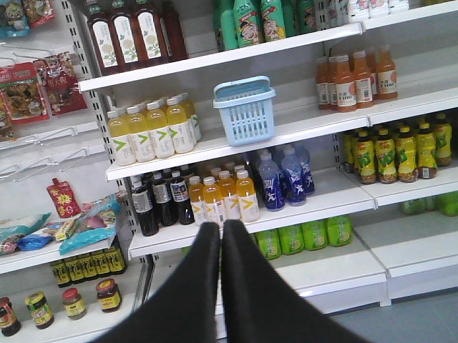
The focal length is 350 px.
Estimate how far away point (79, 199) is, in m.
1.539
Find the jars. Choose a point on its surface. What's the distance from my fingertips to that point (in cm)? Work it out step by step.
Where the fingertips would meet: pixel (221, 245), depth ≈ 12.0 cm
Jars: pixel (71, 304), depth ≈ 130.6 cm
Forward = object depth − fingertip depth = 130.6 − 12.0 = 118.6 cm
Right of the fingertips ≈ -54.7 cm
Down from the fingertips ≈ 50.7 cm
Straight-line distance = √(forward² + right² + down²) = √(118.6² + (-54.7)² + 50.7²) = 140.1 cm
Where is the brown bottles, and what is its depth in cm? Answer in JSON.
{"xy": [132, 36], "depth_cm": 108.7}
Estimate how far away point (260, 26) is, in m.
1.126
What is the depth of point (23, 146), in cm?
143.5
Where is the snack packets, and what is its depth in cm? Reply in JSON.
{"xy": [25, 86], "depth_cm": 133.8}
